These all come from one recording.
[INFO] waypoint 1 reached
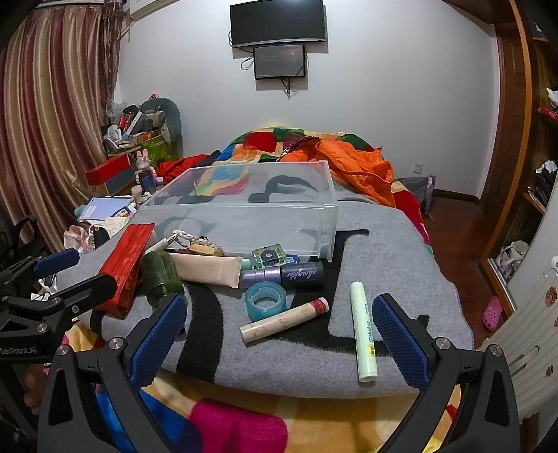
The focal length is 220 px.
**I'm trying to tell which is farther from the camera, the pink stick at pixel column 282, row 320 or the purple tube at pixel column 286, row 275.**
the purple tube

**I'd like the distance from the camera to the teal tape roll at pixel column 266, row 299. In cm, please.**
approx. 21.7 cm

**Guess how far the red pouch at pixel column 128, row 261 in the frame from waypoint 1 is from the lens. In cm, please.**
approx. 21.8 cm

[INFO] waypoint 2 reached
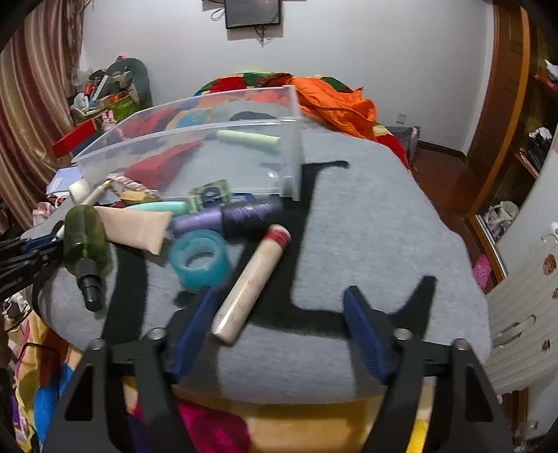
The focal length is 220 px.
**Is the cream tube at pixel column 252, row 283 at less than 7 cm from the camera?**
no

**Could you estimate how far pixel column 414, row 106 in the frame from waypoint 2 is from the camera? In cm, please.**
approx. 148.1 cm

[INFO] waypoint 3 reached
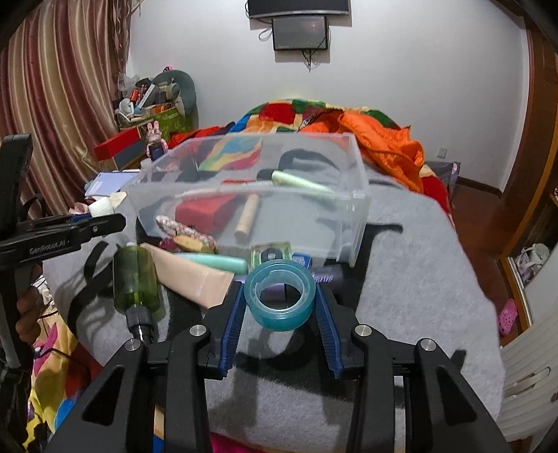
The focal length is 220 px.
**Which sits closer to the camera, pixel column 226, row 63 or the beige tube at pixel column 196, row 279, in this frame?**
the beige tube at pixel column 196, row 279

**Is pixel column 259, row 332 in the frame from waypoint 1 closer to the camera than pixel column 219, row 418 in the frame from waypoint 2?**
no

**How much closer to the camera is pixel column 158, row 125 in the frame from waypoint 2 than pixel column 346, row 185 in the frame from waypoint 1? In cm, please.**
27.5 cm

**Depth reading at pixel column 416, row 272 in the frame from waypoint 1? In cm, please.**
approx. 23.2 cm

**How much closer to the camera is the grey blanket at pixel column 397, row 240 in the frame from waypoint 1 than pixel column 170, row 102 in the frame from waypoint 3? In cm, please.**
127.2 cm

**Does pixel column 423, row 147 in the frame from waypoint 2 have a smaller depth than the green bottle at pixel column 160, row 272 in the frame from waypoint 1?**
no

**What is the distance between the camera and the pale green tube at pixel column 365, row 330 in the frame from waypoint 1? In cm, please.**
approx. 17.0 cm

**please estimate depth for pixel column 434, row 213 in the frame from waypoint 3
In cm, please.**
approx. 26.3 cm

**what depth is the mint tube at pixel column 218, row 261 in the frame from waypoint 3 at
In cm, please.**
approx. 18.0 cm

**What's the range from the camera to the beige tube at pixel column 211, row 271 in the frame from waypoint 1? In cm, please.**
approx. 22.4 cm

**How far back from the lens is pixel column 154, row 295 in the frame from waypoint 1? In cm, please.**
approx. 18.4 cm

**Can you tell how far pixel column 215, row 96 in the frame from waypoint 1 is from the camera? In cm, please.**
approx. 164.3 cm

